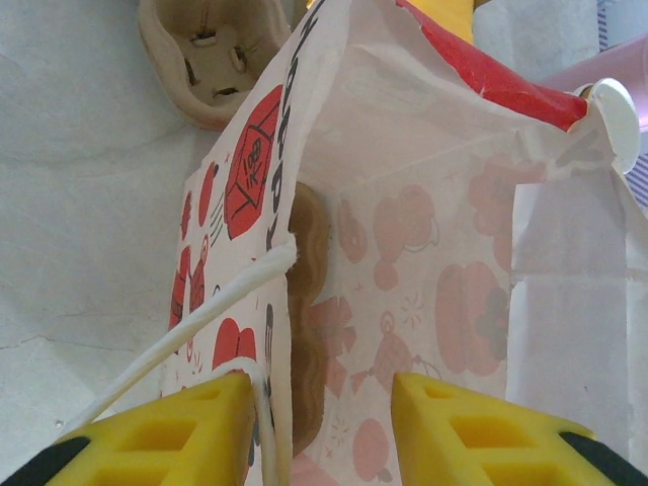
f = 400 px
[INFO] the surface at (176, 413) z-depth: 7 cm.
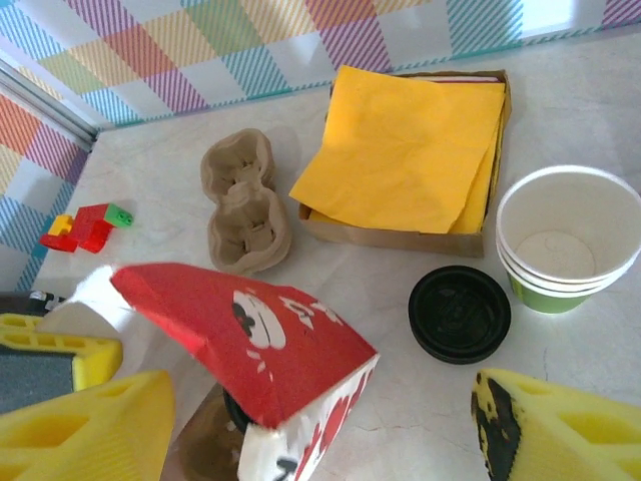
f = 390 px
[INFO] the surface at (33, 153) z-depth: 79 cm.
